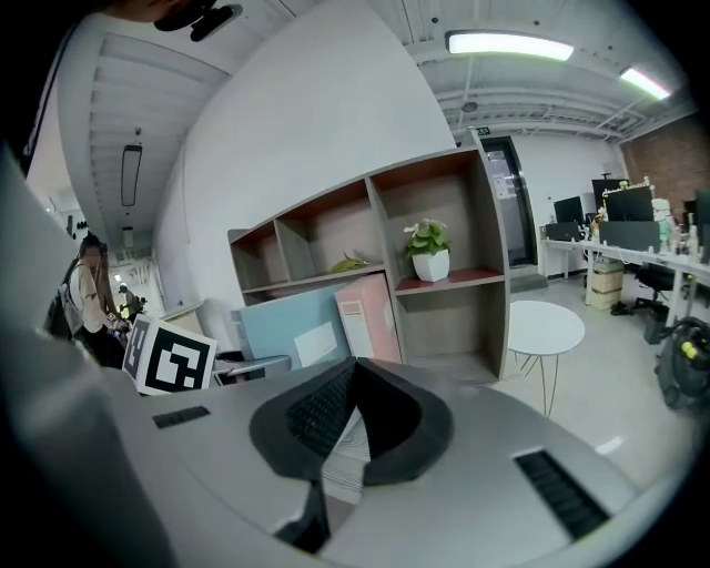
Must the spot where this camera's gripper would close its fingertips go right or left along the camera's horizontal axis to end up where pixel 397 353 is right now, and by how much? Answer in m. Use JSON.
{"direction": "right", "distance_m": 0.105}

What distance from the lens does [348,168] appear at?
1.612ft

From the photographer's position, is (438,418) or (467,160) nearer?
(438,418)

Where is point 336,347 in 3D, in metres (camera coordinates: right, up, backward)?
(-0.044, -0.136, -0.313)

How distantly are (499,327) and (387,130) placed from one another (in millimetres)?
644

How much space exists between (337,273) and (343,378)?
1.150 feet

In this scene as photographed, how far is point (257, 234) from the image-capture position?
0.595 meters

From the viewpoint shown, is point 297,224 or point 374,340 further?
point 297,224

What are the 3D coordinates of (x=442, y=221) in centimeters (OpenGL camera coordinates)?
(23.2, 16.0, -42.7)

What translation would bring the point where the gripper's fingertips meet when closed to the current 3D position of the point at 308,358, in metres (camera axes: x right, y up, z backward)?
(-0.077, -0.081, -0.152)

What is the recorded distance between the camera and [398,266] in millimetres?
483

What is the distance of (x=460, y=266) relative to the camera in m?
0.435

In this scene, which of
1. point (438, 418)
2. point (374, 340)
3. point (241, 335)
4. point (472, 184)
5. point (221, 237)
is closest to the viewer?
point (438, 418)

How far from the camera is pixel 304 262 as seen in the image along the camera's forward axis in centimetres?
57.0

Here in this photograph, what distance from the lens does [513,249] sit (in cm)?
239.3

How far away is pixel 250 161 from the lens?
64.8 centimetres

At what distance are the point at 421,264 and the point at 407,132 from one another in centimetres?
40.8

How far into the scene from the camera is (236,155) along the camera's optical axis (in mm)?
679

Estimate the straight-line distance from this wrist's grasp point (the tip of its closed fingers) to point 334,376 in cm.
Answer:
2.6

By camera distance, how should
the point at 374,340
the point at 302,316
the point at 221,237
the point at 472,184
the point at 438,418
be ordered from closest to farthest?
the point at 438,418
the point at 302,316
the point at 374,340
the point at 472,184
the point at 221,237

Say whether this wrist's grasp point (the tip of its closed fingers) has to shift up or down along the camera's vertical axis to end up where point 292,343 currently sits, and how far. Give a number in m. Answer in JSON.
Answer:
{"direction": "down", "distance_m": 0.048}

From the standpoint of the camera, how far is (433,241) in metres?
0.345

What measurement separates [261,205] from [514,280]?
3.617m

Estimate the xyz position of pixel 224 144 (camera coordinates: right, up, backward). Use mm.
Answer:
(-846, 844, -711)

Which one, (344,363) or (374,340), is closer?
(344,363)

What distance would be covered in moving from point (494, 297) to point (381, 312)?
304 millimetres

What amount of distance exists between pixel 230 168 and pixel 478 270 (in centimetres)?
126.3
